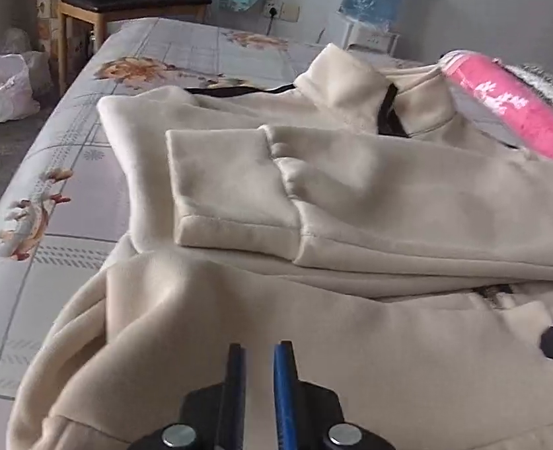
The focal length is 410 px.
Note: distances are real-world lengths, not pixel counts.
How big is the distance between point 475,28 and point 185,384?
238.0 cm

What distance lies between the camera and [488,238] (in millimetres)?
272

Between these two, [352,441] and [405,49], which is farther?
[405,49]

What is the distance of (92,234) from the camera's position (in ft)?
0.69

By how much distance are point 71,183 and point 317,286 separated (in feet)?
0.55

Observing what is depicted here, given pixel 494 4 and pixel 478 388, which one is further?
pixel 494 4

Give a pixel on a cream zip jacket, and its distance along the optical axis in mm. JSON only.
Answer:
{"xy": [320, 331], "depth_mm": 171}

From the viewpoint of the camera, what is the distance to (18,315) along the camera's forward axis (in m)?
0.16

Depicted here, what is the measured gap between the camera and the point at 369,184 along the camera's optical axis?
27.6 centimetres

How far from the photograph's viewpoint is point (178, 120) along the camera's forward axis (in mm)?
289

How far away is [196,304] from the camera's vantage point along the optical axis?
15.0 cm

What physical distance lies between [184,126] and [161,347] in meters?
0.19

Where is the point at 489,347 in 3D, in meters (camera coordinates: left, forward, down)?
(-0.116, 0.189, 0.063)

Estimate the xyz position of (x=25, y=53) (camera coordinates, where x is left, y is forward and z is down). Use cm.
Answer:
(93.4, 123.0, -67.8)

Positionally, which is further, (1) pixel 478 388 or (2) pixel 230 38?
(2) pixel 230 38

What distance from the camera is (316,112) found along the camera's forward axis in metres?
0.38

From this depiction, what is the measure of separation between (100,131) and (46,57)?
1.40 meters

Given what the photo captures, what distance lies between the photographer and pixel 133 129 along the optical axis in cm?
26.4

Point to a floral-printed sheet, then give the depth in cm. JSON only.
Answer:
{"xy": [36, 224], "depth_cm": 20.6}
